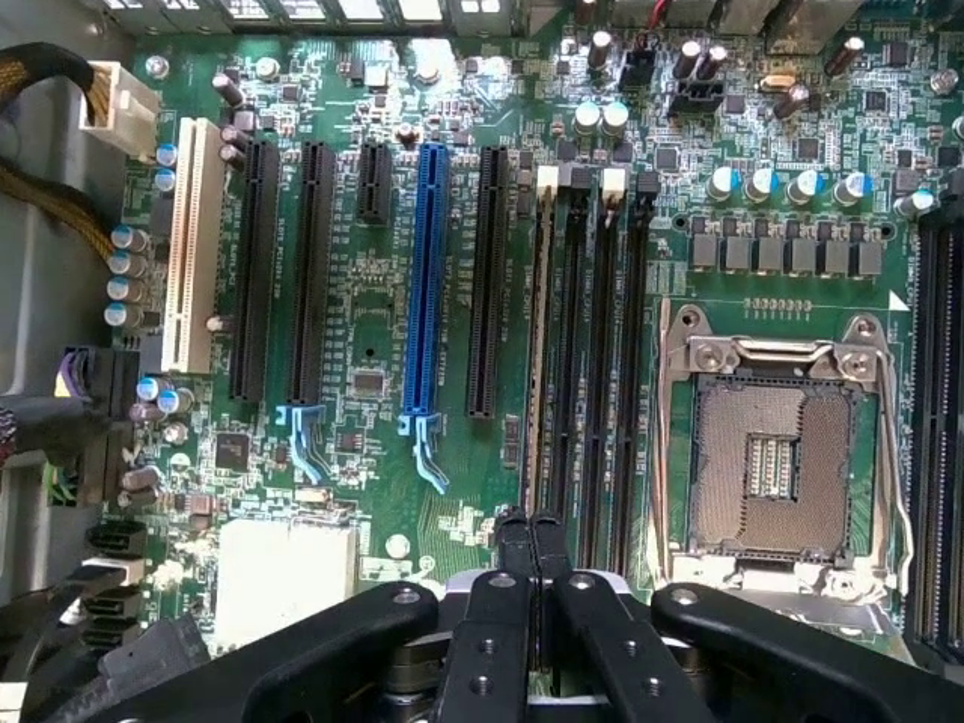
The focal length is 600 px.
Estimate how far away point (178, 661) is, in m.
0.161
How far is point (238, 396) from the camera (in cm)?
19.9
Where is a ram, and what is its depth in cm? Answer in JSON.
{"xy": [538, 347], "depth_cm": 19.8}
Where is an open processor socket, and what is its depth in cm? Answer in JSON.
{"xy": [770, 454], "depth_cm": 19.2}
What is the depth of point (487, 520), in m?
0.201
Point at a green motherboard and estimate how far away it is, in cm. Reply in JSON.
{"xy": [360, 378], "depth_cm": 20.6}
